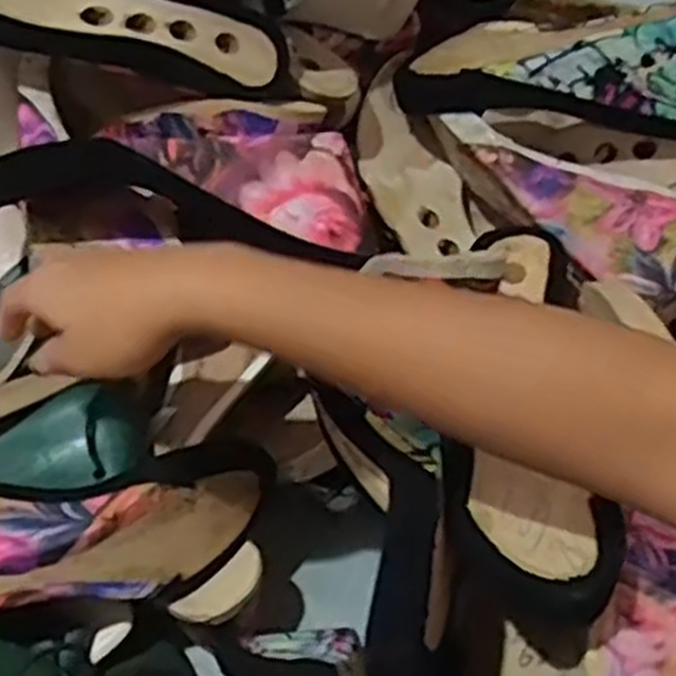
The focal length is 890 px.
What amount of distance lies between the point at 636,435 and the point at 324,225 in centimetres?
24.1

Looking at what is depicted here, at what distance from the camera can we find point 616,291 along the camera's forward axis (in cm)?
52.3

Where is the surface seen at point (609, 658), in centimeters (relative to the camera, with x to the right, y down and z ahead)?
(13.0, 15.1, 43.8)

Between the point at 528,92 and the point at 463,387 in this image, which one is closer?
the point at 463,387

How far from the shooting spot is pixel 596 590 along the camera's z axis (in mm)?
406

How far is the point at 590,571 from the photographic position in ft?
1.349

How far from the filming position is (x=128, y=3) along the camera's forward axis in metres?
0.545

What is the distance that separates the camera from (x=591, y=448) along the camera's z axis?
1.135 ft

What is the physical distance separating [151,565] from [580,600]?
0.830ft

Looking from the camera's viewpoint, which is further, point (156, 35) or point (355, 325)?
point (156, 35)

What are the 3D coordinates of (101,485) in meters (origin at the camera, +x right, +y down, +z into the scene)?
(-0.136, 0.083, 0.531)

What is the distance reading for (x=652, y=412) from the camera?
13.05 inches

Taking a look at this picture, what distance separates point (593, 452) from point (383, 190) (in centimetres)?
36.2

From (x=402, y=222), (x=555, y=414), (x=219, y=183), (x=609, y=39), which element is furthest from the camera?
(x=402, y=222)

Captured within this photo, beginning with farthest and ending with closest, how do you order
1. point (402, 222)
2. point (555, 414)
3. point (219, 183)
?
point (402, 222) → point (219, 183) → point (555, 414)

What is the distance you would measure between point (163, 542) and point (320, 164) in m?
0.237

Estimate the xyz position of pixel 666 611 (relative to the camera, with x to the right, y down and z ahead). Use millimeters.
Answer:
(164, 135, 453)

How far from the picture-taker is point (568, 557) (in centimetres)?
42.3

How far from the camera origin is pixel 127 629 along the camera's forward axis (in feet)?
1.854

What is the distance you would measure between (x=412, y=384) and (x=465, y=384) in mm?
22

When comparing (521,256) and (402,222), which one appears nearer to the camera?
(521,256)

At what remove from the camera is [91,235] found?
1.738 ft

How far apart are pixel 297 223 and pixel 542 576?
0.234 m
